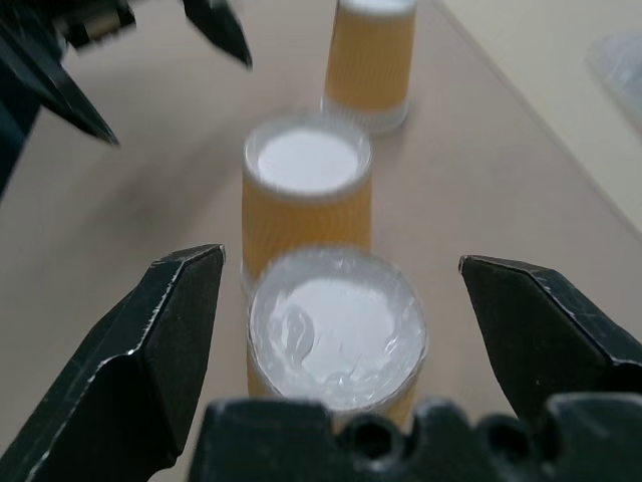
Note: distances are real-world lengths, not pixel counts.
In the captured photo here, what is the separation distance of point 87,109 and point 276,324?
0.144 meters

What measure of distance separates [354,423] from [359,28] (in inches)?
9.71

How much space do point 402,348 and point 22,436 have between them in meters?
0.084

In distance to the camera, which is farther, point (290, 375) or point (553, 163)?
point (553, 163)

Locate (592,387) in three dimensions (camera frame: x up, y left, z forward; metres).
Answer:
(-0.023, -0.043, 0.061)

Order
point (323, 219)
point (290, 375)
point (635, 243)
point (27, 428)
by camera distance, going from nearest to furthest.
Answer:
point (27, 428) → point (290, 375) → point (323, 219) → point (635, 243)

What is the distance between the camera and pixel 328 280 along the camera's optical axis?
0.403ft

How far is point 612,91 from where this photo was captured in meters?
0.367

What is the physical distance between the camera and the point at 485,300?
94mm

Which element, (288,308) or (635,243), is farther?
(635,243)

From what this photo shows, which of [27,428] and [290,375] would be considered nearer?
[27,428]

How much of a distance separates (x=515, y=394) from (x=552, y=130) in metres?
0.329

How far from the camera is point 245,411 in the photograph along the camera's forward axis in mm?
53

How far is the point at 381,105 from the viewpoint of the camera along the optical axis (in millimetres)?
284

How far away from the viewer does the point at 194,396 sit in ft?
0.247

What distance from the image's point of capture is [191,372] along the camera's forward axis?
7.4 centimetres

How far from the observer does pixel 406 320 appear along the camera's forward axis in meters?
0.113

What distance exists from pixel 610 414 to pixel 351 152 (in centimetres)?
14.0

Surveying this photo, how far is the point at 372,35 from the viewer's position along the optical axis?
0.247 meters

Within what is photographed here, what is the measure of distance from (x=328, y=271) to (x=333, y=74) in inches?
8.12

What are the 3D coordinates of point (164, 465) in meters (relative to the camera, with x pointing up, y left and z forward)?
(-0.039, 0.026, 0.068)

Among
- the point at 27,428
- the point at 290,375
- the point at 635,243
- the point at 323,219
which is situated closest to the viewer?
the point at 27,428

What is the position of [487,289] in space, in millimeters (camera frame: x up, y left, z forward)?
(-12, -40, 93)
